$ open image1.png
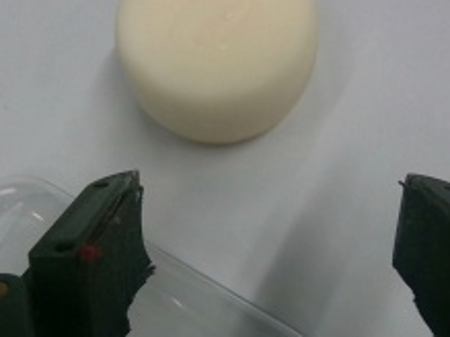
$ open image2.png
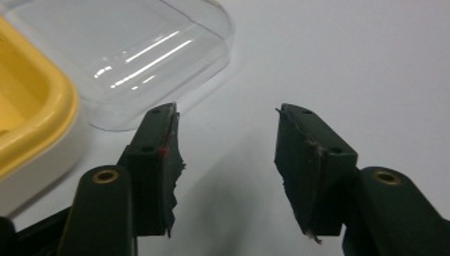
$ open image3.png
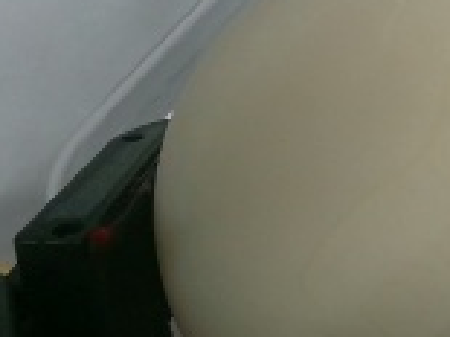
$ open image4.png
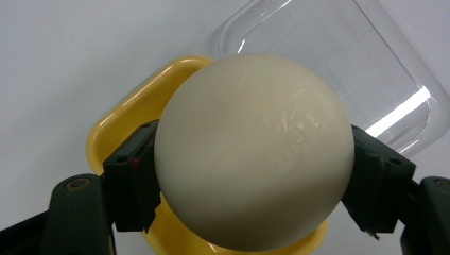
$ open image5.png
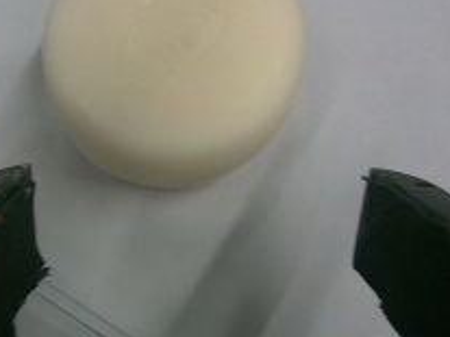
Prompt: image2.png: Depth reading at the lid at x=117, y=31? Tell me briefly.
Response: That's 17.5 centimeters.

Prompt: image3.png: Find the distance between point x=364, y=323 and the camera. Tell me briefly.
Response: It's roughly 7.0 centimeters from the lens.

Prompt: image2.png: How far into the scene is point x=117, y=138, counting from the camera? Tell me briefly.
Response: Somewhere near 14.0 centimeters.

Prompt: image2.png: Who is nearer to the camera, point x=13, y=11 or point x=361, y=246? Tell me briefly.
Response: Point x=361, y=246, I think.

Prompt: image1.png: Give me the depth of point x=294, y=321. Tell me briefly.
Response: 14.2 centimeters from the camera.

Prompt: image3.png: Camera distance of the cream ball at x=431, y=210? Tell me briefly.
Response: 6.7 centimeters from the camera.

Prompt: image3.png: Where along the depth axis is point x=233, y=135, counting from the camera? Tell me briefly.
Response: Somewhere near 7.5 centimeters.

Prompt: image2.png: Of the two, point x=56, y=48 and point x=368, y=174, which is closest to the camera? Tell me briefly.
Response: It looks like point x=368, y=174 is nearer.

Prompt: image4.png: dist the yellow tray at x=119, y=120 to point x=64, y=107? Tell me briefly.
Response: Approximately 6.8 centimeters.

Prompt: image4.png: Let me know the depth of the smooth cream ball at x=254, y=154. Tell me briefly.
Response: Maybe 6.9 centimeters.

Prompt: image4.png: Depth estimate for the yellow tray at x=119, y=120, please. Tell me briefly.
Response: About 13.6 centimeters from the camera.

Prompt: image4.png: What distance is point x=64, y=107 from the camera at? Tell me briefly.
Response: Point x=64, y=107 sits about 17.0 centimeters away.

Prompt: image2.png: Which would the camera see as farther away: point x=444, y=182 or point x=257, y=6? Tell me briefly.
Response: My answer is point x=257, y=6.

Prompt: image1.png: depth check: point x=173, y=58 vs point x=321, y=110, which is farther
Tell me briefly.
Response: Point x=321, y=110, it's more distant.

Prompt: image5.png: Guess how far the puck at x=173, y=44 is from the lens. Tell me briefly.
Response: Looks like 11.0 centimeters.

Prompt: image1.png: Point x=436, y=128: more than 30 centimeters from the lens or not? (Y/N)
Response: N.

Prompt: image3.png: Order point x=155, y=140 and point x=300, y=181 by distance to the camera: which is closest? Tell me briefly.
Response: point x=300, y=181

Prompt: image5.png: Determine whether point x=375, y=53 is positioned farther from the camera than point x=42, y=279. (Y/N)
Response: Y.

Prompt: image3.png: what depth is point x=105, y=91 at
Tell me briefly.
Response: Estimated at 17.3 centimeters.

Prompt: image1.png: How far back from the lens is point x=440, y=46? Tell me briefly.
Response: Its depth is about 16.7 centimeters.

